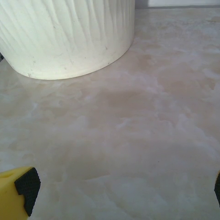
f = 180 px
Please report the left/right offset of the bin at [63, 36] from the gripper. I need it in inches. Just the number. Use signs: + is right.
-2.8
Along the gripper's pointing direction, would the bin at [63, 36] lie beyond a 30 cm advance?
No
